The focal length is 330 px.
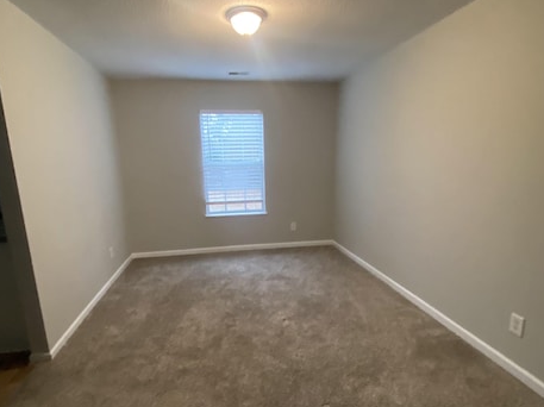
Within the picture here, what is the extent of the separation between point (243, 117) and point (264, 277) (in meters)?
2.25

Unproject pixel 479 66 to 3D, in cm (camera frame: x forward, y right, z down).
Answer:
(230, 136, -90)

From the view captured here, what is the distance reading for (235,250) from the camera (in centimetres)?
480

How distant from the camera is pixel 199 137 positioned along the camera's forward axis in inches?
179

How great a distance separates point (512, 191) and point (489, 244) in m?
0.39

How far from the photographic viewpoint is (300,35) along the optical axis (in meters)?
2.84

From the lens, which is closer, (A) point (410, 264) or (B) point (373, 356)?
(B) point (373, 356)

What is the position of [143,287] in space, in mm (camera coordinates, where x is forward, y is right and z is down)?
(3538, -1402, 921)

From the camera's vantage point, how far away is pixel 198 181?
461 cm

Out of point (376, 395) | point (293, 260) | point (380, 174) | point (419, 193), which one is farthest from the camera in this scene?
point (293, 260)

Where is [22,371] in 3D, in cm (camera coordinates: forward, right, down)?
(214, -169, 114)

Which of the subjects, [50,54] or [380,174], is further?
[380,174]

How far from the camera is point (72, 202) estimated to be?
281 cm

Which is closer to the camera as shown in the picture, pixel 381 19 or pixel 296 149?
pixel 381 19

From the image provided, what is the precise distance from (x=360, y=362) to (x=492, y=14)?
2375mm

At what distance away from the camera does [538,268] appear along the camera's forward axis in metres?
1.93

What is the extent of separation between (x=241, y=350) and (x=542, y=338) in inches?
73.0

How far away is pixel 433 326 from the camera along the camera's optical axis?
268 centimetres

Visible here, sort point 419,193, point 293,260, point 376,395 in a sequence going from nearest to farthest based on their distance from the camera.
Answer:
point 376,395 → point 419,193 → point 293,260

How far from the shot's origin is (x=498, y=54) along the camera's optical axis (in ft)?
7.07

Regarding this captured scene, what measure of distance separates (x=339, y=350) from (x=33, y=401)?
1962mm

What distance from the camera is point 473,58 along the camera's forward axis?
235 cm

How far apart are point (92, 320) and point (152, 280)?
3.11 ft
